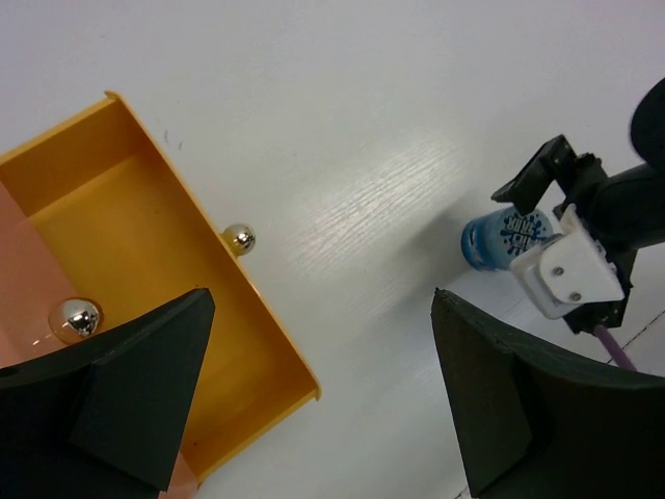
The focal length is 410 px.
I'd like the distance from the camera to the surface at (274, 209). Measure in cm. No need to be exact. 42 cm
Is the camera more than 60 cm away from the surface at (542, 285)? No
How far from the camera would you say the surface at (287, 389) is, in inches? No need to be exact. 11 in
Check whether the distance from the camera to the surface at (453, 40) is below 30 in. Yes
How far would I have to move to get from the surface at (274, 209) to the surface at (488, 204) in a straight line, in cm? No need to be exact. 24 cm
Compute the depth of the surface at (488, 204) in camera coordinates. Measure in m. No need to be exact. 0.46 m
